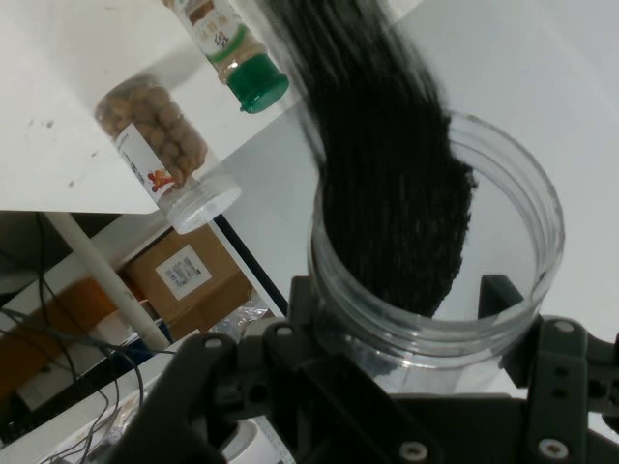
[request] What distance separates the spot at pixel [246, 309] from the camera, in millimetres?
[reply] It's roughly 1338 mm from the lens.
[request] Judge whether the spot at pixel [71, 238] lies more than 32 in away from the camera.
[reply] yes
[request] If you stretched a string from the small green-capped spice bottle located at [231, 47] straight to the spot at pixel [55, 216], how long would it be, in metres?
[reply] roughly 0.952 m
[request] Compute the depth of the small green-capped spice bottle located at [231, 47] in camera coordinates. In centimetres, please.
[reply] The small green-capped spice bottle located at [231, 47] sits about 37.6 cm away.
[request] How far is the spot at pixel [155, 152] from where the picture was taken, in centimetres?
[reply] 46.2 cm or so.
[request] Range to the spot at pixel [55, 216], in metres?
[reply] Maybe 1.200 m.
